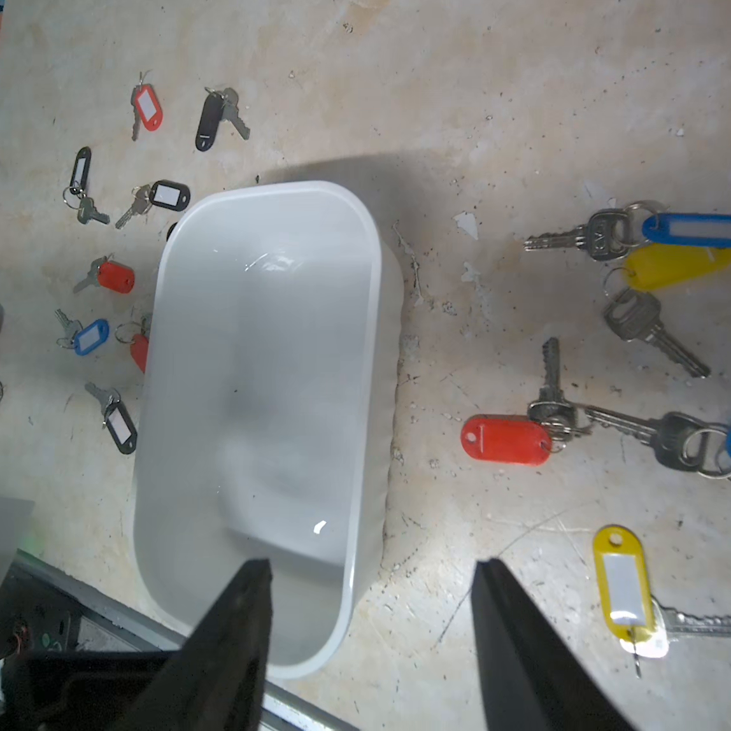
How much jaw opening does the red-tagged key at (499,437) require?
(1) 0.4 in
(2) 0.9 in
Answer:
2
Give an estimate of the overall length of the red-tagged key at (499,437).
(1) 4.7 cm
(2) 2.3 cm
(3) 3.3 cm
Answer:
1
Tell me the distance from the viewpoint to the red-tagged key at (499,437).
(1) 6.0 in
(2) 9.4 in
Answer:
2
